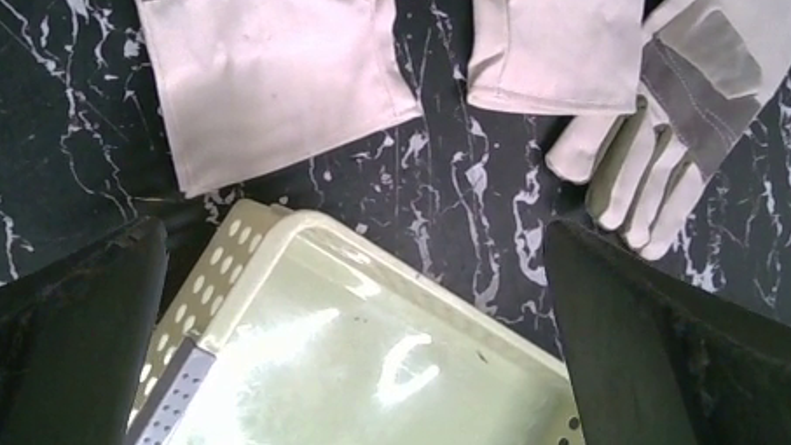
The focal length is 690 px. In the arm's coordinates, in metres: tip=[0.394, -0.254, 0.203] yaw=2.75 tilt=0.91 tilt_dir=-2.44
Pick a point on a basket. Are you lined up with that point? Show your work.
Basket: pixel (337, 423)
Spot straight below the gripper: (148, 157)
Error right in the image: about 0.095 m
Error up in the image: about -0.150 m
Image right, in the arm's axes = (cos(yaw), sin(yaw)) = (cos(2.75), sin(2.75)) = (-0.924, 0.382)
Image up, in the arm's axes = (-sin(yaw), cos(yaw)) = (-0.382, -0.924)
Move = error right * image right + error up * image up = 0.095 * (-0.924, 0.382) + (-0.150) * (-0.382, -0.924) = (-0.030, 0.175) m
Target = tip + move = (0.394, -0.254) + (-0.030, 0.175) = (0.364, -0.079) m
Distance to move = sqrt((-0.030)^2 + 0.175^2) = 0.178 m
Lined up (within 0.02 m)? 0.178 >= 0.02, so no
